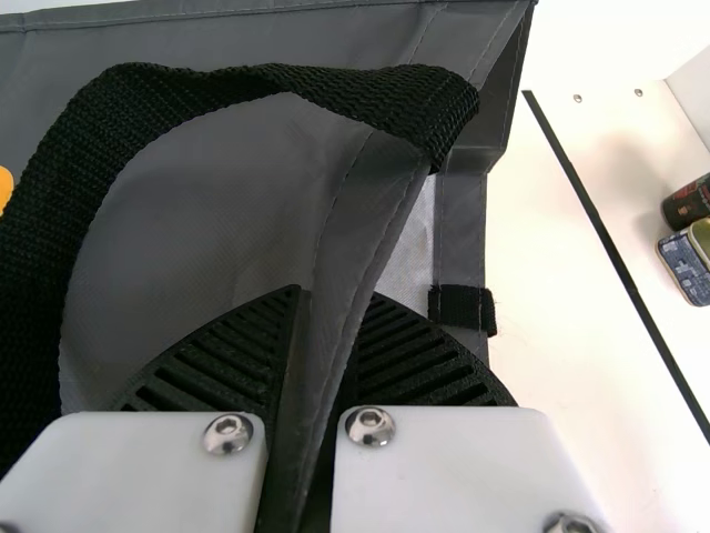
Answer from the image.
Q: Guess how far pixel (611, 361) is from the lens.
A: Around 18.3 inches.
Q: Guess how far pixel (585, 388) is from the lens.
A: Around 17.5 inches.
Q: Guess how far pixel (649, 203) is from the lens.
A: Around 22.7 inches.
